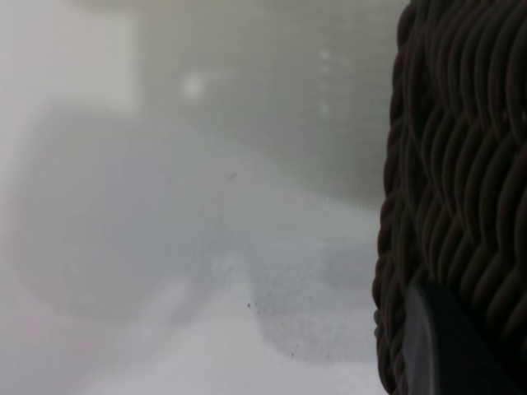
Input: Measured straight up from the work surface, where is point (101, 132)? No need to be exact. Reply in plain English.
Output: Its height is 0 cm.
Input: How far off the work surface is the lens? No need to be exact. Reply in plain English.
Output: It's 20 cm up.
